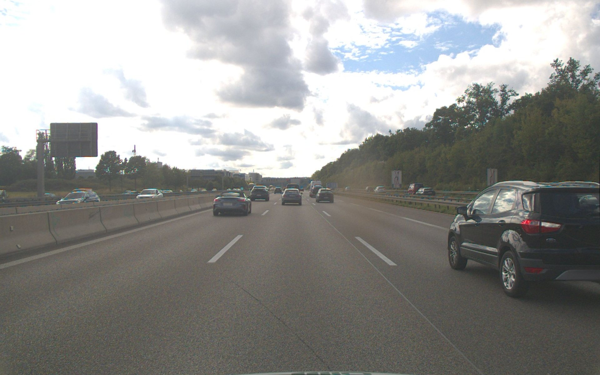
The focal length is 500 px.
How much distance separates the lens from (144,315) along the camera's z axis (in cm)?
603

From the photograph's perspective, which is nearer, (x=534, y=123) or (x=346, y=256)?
(x=346, y=256)

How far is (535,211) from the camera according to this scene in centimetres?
744

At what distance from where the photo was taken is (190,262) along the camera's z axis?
10.3 meters

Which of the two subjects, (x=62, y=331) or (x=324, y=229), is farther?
(x=324, y=229)

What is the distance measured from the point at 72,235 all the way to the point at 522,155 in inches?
2217

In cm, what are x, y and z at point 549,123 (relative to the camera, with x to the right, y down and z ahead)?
(2766, -657, 5701)

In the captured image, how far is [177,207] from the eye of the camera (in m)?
27.6

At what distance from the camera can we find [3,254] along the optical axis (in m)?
10.8

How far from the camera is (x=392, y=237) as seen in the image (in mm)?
15608

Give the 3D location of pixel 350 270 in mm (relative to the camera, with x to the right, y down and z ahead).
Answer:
(857, 1546, 9569)

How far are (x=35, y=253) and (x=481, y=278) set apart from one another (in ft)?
31.6

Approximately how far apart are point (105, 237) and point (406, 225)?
11746 mm

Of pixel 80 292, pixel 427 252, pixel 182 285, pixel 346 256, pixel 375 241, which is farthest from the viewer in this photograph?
pixel 375 241

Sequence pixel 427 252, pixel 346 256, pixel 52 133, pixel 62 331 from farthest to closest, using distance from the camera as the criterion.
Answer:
pixel 52 133
pixel 427 252
pixel 346 256
pixel 62 331

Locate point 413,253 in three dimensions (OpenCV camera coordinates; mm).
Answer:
(2580, 1568, 11960)

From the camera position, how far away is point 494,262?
8171mm

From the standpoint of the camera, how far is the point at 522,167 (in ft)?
185

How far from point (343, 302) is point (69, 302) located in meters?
3.64

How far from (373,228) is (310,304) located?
1287cm

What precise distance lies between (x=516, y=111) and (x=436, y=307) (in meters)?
74.2

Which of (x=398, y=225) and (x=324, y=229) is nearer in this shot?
(x=324, y=229)

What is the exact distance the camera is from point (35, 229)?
12.5 metres
